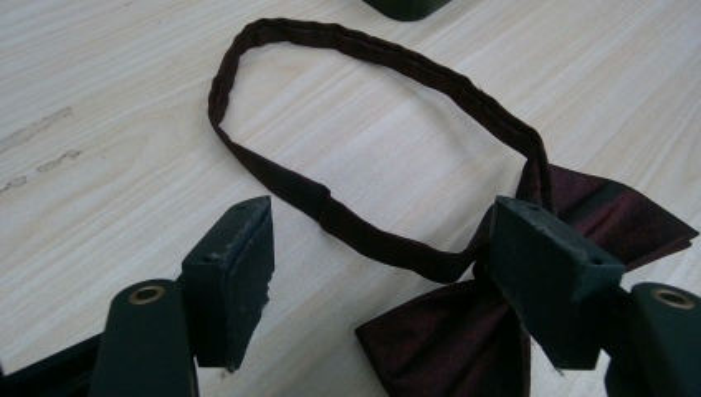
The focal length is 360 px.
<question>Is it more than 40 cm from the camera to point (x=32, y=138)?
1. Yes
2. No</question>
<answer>2</answer>
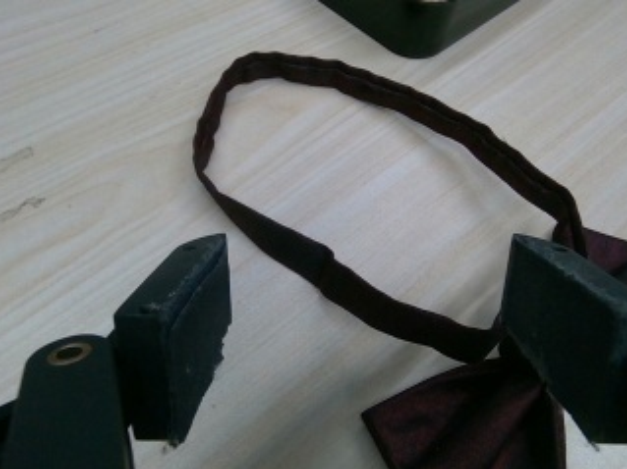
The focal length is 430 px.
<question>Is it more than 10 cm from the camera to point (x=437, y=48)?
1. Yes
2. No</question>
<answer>1</answer>
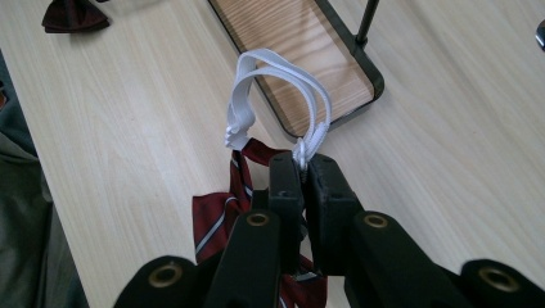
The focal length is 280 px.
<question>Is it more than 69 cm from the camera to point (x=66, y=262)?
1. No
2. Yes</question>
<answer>1</answer>
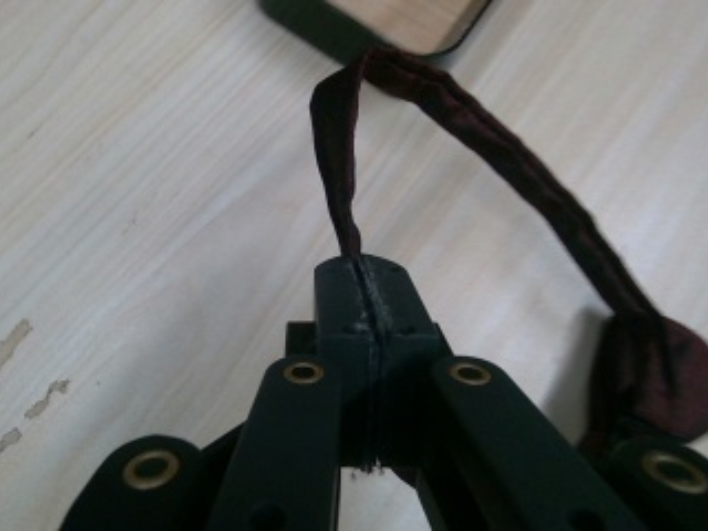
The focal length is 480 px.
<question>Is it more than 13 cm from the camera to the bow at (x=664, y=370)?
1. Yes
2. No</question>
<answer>1</answer>
